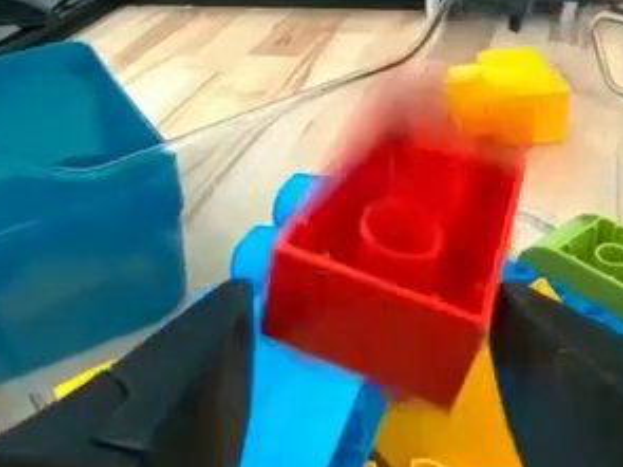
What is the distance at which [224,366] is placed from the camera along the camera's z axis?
83 millimetres

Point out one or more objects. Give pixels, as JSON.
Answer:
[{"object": "small red plastic brick", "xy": [400, 267]}]

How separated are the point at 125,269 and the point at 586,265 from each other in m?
0.17

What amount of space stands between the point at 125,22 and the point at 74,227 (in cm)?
42.8

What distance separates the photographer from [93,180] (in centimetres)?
23.5

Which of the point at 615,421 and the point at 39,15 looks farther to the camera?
the point at 39,15

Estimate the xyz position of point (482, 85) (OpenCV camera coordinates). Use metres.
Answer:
(0.093, -0.081, 0.368)

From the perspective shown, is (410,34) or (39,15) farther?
(39,15)

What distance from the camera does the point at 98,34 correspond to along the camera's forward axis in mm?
596

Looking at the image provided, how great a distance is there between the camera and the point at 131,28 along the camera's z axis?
59.8 centimetres

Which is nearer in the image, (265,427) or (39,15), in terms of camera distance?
(265,427)

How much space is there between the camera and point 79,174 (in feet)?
0.76

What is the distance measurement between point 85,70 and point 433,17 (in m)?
0.28

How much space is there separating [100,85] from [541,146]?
0.24 metres

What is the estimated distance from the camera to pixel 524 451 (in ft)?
0.31

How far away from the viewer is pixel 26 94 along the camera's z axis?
0.39m

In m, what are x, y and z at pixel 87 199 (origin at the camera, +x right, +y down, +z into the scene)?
(-0.078, -0.012, 0.238)

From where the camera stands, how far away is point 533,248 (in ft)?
0.87
